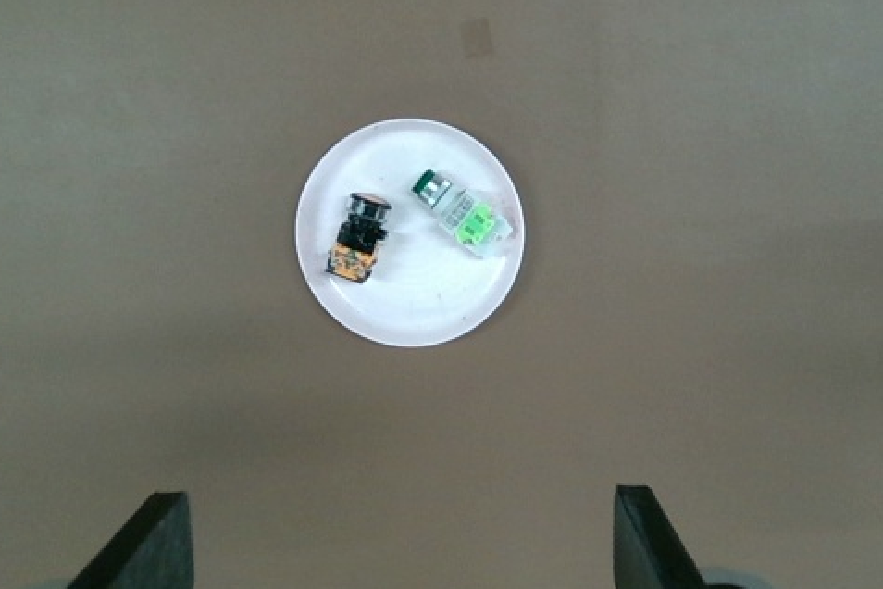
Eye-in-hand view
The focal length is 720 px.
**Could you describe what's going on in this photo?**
A round white plate sits on a plain brown surface, holding two small components that look like electrical push-button switches. One is black and orange, and the other is mostly clear or white with green parts. Two dark gripper fingers poke in at the bottom edge of the view.

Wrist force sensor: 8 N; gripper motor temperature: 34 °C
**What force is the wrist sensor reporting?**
The wrist force sensor is reporting 8 N.

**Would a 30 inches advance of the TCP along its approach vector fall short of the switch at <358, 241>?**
no

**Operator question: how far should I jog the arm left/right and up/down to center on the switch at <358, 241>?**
2.5 inches left and 0.8 inches up

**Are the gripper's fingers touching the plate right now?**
No, the fingers are well clear of the plate.

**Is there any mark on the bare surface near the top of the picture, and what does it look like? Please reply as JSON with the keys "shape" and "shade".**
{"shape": "small, roughly square patch", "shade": "slightly darker brown than the surface around it"}

